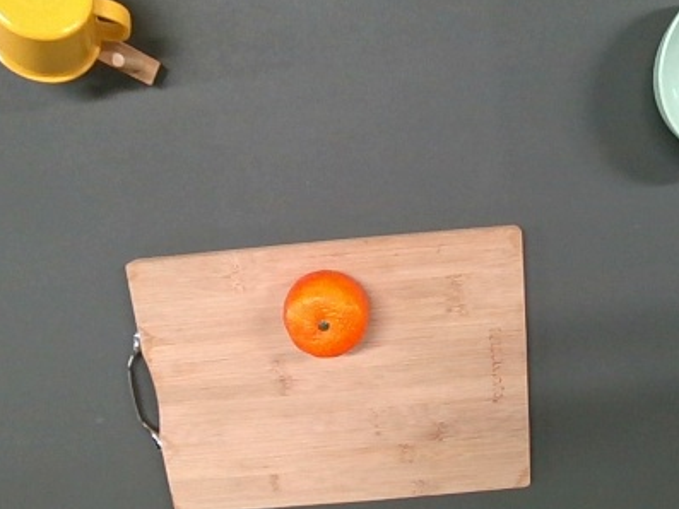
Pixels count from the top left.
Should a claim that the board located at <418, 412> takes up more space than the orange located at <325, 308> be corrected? No
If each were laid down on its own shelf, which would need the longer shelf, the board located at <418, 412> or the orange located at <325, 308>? The board
